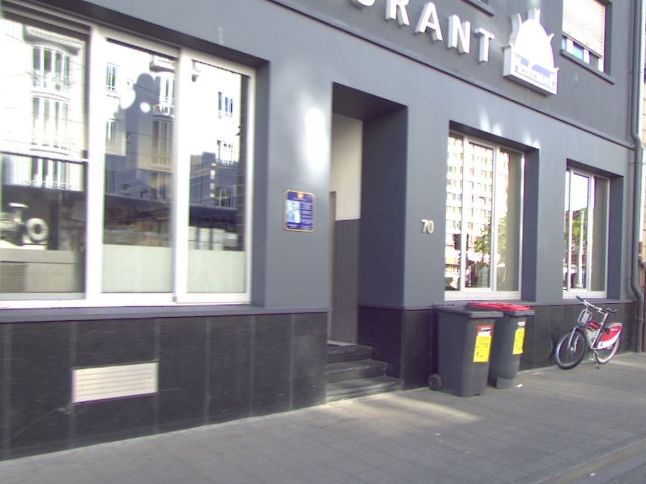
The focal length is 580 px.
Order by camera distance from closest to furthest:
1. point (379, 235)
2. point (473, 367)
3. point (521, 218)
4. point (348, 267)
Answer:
point (473, 367)
point (379, 235)
point (348, 267)
point (521, 218)

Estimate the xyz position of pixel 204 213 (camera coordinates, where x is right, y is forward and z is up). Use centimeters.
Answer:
(-157, 770, 36)

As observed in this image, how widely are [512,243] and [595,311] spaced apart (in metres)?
1.70

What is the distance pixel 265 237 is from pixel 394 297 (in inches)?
85.1

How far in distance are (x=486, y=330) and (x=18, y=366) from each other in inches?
196

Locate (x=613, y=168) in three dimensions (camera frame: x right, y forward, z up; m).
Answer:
(5.56, 11.35, 1.34)

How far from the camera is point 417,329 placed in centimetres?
712

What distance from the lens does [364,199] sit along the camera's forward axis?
7713mm

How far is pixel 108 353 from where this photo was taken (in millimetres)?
4552

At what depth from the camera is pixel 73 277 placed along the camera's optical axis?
4871 millimetres

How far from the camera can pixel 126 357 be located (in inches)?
183

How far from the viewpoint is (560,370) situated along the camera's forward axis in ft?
28.4

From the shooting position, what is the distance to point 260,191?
5.83 meters

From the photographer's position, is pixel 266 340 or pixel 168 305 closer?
pixel 168 305

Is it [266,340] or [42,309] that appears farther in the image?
[266,340]

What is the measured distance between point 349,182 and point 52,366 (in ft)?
15.7

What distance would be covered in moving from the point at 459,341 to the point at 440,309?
0.48 meters

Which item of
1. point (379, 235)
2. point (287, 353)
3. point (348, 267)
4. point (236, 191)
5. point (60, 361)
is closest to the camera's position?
point (60, 361)

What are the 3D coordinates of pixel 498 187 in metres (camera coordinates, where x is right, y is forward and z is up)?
(2.66, 8.93, 0.78)

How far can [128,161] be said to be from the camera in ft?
24.3

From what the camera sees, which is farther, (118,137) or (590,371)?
(590,371)

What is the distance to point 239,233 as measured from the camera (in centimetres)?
603

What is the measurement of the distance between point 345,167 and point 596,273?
6.62m
